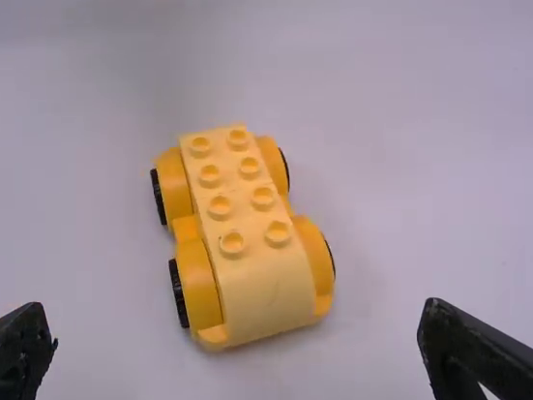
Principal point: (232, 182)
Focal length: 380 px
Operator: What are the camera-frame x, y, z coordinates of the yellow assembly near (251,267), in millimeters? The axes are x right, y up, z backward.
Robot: [6, -28, -126]
